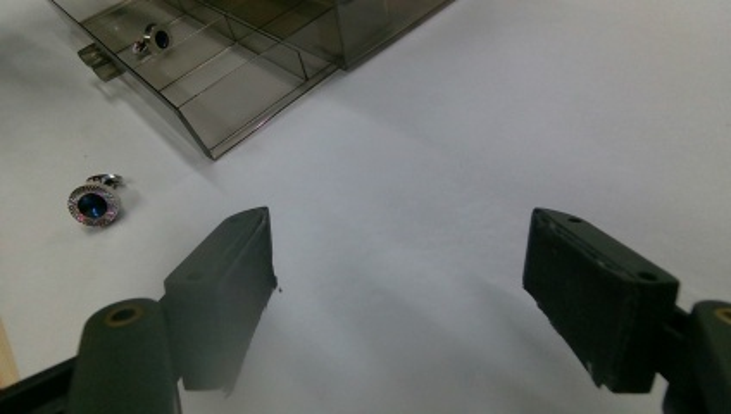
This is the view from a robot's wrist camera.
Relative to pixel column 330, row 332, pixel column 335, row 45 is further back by 7.4 cm.
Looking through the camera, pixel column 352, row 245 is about 13.9 cm away.
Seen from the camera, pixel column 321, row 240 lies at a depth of 14.1 cm.
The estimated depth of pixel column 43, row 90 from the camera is 23.8 cm.
